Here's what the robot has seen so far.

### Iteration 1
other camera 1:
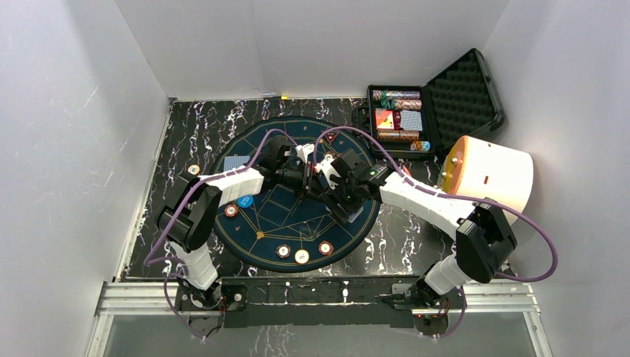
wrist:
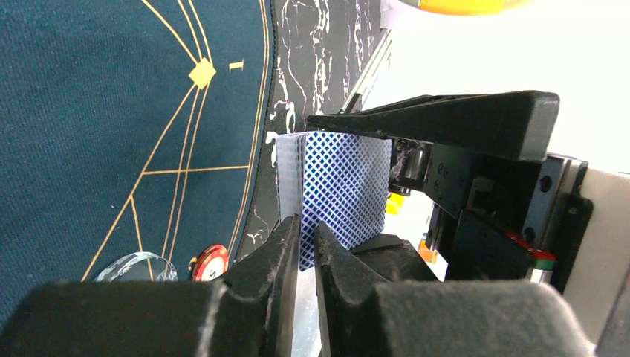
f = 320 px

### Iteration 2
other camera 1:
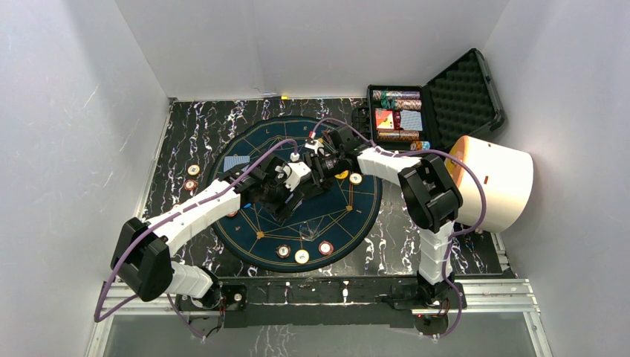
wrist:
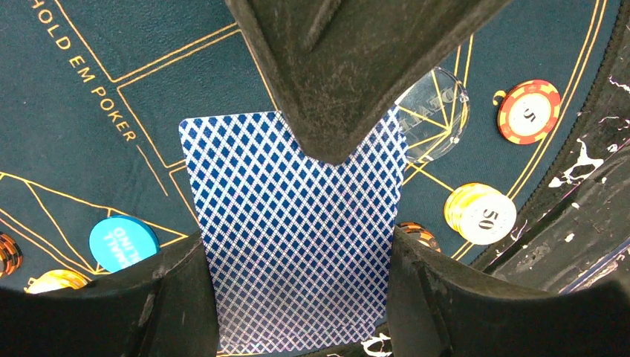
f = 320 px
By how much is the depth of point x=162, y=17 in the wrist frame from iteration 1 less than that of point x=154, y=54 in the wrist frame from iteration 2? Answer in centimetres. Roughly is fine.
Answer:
3 centimetres
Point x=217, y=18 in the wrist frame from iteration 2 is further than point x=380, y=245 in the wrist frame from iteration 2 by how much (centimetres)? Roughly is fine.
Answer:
about 8 centimetres
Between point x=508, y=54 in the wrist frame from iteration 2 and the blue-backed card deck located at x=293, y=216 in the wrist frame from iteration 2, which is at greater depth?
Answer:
point x=508, y=54 in the wrist frame from iteration 2
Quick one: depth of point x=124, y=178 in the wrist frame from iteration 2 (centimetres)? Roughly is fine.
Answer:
about 22 centimetres
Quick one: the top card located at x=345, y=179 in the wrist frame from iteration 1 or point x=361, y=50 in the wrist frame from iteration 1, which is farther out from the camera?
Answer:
point x=361, y=50 in the wrist frame from iteration 1
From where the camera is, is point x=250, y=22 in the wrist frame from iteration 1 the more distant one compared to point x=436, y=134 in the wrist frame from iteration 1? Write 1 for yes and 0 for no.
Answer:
1
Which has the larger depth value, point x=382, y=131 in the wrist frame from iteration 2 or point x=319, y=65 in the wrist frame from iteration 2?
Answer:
point x=382, y=131 in the wrist frame from iteration 2
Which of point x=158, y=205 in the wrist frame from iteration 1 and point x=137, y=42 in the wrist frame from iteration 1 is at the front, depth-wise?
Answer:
point x=137, y=42 in the wrist frame from iteration 1
